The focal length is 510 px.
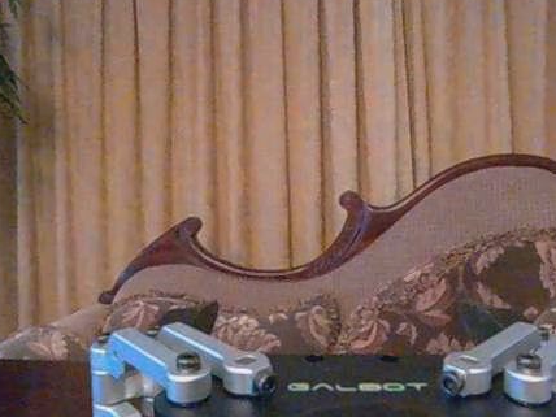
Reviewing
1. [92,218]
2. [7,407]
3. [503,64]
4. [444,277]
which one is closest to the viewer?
[7,407]

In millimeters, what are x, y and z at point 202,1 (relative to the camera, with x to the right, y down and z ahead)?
(-342, -942, 2311)

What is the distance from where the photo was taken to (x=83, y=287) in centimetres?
251.7

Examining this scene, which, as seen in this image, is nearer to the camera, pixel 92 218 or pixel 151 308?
pixel 151 308

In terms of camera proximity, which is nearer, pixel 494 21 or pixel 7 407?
pixel 7 407

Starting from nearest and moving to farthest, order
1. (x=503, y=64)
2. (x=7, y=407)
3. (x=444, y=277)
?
(x=7, y=407), (x=444, y=277), (x=503, y=64)

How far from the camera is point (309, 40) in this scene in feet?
7.247

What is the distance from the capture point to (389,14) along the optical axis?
209.7 centimetres

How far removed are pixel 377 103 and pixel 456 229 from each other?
0.783 meters

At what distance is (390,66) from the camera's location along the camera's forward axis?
6.891 feet

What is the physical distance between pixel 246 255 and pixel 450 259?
43.62 inches

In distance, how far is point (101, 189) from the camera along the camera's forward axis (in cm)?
248.2

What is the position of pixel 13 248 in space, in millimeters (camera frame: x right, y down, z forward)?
(-1271, 193, 2551)

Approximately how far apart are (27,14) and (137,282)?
155.3cm

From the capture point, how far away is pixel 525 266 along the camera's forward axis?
1.303 m

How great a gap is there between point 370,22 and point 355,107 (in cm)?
36.7

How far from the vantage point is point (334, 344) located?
151.3 centimetres

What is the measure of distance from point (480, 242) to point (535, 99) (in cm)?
102.2

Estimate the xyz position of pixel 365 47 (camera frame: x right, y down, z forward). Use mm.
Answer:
(378, -691, 2134)

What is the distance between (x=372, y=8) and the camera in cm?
212.0

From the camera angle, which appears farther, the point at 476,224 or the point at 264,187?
the point at 264,187

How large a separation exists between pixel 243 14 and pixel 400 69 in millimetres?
747

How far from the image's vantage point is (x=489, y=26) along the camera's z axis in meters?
2.073
